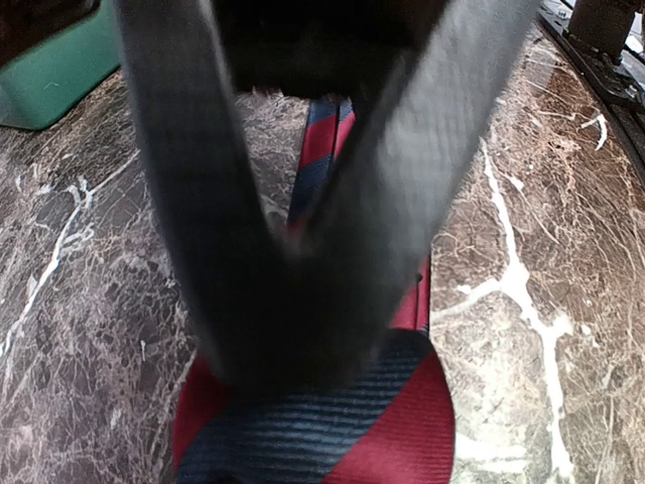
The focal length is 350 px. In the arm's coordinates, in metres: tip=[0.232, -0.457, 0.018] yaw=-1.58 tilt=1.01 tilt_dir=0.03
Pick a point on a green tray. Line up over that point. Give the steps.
Green tray: pixel (47, 80)
Where the gripper would land: (323, 428)
Error right in the image ≈ -0.207 m
Error up in the image ≈ 0.208 m
Image right, in the arm's axes = (cos(yaw), sin(yaw)) = (cos(-1.58), sin(-1.58)) = (-0.009, -1.000)
Image up, in the arm's axes = (-sin(yaw), cos(yaw)) = (1.000, -0.009)
Move = error right · image right + error up · image up = -0.207 · (-0.009, -1.000) + 0.208 · (1.000, -0.009) = (0.210, 0.205) m
New position = tip + move = (0.232, -0.457) + (0.210, 0.205) = (0.442, -0.252) m
Distance to move = √(0.210² + 0.205²) = 0.293 m
Lined up before the move (within 0.02 m)? 0.293 ≥ 0.02, so no
